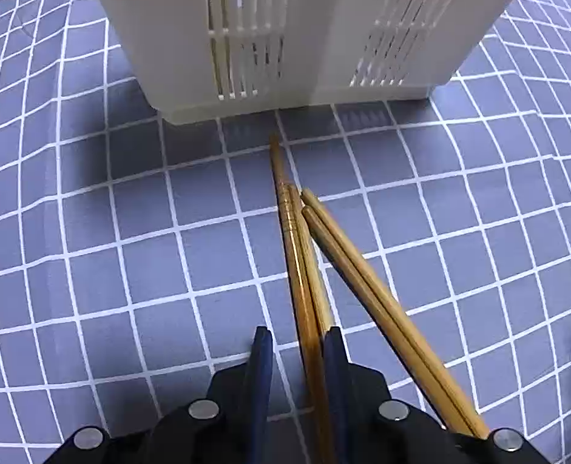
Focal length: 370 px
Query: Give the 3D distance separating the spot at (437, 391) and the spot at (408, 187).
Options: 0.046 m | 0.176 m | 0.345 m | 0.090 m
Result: 0.090 m
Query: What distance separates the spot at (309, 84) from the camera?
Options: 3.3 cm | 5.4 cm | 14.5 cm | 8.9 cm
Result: 14.5 cm
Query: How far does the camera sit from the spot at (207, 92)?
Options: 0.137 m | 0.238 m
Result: 0.137 m
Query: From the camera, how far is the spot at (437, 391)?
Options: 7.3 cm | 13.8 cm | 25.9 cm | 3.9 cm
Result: 13.8 cm
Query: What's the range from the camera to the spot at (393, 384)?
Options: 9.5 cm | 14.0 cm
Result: 14.0 cm
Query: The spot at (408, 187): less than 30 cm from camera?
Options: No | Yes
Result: Yes
